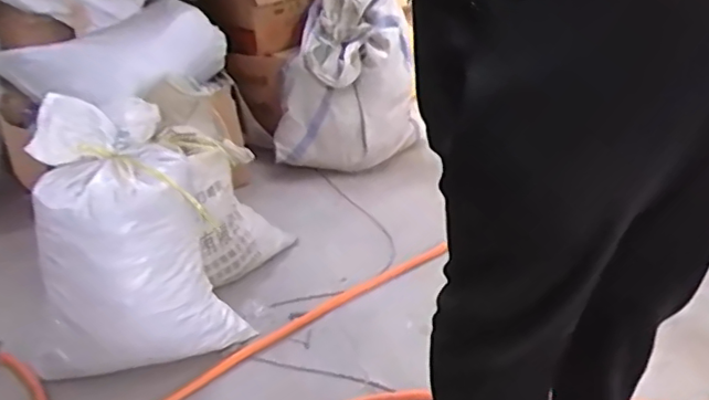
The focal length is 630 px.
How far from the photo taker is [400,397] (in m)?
1.28

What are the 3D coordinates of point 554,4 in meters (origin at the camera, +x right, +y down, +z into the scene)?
(0.171, -0.167, 0.536)

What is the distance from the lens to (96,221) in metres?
1.25

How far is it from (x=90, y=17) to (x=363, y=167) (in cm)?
102.8

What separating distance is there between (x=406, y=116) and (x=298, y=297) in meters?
0.83

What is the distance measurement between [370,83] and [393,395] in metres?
1.24

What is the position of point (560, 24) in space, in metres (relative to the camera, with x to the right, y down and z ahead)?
(0.180, -0.153, 0.548)

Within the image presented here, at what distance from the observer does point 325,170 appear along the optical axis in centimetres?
228.3

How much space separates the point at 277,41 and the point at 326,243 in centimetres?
104.7

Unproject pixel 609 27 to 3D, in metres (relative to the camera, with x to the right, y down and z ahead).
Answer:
(0.223, -0.151, 0.550)

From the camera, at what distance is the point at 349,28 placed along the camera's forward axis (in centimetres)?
241.2

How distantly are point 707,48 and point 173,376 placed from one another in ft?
4.13

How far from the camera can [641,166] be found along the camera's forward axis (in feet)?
1.97

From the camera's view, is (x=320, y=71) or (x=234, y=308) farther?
(x=320, y=71)

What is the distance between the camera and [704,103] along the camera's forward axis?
56.4 cm

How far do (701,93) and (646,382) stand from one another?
974 millimetres

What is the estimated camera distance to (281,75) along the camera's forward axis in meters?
2.22

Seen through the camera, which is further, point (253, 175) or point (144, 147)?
point (253, 175)

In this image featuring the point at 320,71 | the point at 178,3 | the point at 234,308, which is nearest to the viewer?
the point at 234,308

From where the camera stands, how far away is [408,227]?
5.923ft

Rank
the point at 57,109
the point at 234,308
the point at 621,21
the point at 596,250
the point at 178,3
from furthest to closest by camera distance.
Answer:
the point at 178,3, the point at 234,308, the point at 57,109, the point at 596,250, the point at 621,21

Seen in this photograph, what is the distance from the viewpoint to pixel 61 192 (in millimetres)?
1292

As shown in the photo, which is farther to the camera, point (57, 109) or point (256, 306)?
point (256, 306)
